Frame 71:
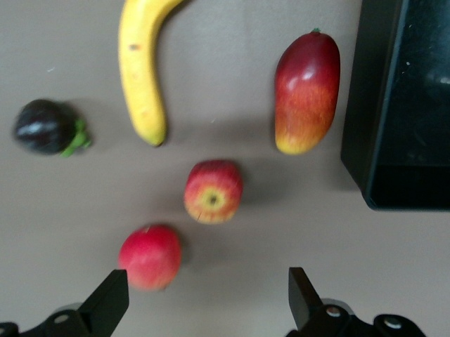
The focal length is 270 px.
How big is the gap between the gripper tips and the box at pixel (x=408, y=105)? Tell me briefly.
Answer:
Distance is 29.1 centimeters.
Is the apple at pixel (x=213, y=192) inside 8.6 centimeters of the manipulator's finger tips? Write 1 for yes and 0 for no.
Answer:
0
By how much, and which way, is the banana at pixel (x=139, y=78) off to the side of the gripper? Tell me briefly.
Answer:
About 7.8 centimeters to the left, I think.
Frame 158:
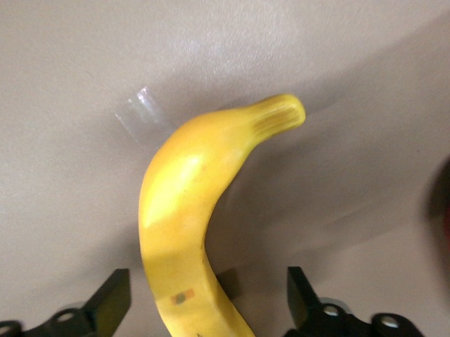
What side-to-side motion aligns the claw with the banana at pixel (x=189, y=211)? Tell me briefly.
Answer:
0.7 centimeters to the left, more or less.
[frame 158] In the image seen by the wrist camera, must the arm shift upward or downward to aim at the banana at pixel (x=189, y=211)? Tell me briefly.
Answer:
Up.
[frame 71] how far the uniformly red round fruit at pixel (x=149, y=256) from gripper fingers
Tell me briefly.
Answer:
It measures 18.3 centimeters.
